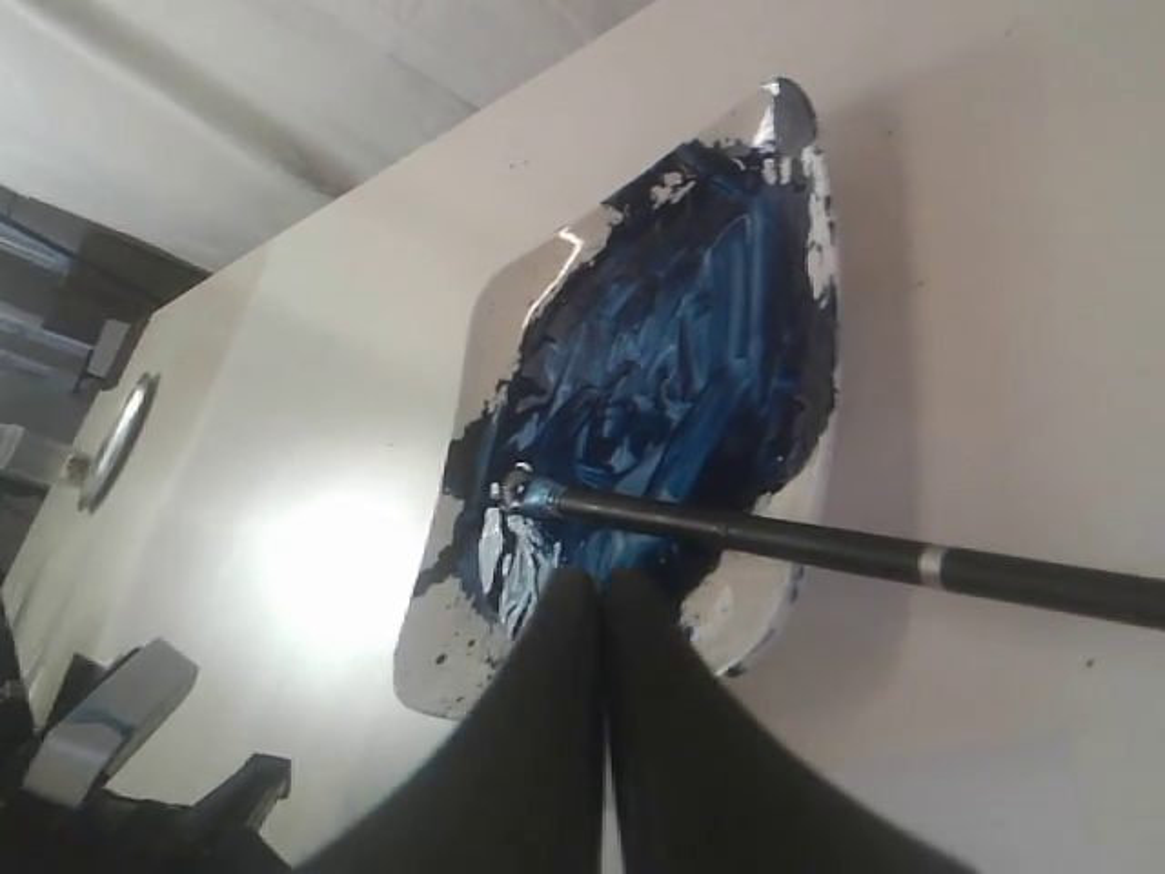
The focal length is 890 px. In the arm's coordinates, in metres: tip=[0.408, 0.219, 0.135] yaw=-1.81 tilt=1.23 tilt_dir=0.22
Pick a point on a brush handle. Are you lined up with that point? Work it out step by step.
Brush handle: at (1131, 599)
Where the gripper would land if lowered vertically: (1077, 815)
Error right in the picture ≈ 0.040 m
Error up in the picture ≈ 0.020 m
Picture right, in the arm's axes = (cos(yaw), sin(yaw)) = (cos(-1.81), sin(-1.81)) = (-0.237, -0.972)
Picture up, in the arm's axes = (-sin(yaw), cos(yaw)) = (0.972, -0.237)
Move = error right × picture right + error up × picture up = 0.040 × (-0.237, -0.972) + 0.020 × (0.972, -0.237) = (0.010, -0.044) m
New position = tip + move = (0.408, 0.219) + (0.010, -0.044) = (0.418, 0.175) m
Length of the move = √(0.010² + (-0.044)²) = 0.045 m
Lined up (within 0.02 m)? 0.045 ≥ 0.02, so no
